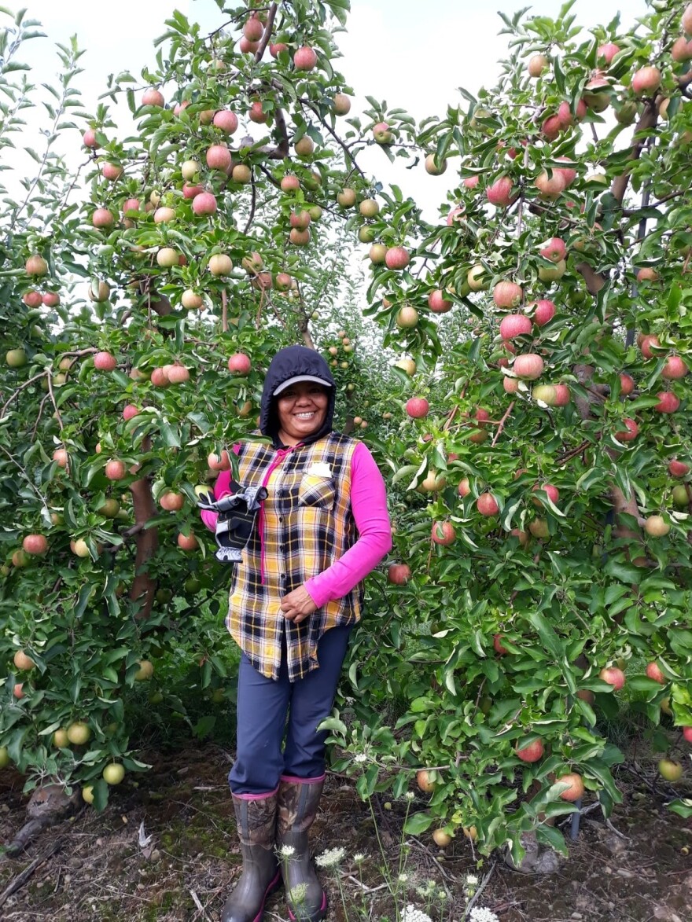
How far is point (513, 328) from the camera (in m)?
1.630
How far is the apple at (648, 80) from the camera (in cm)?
166.7
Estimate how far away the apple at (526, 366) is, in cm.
163.0
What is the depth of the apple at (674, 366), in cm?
162.1
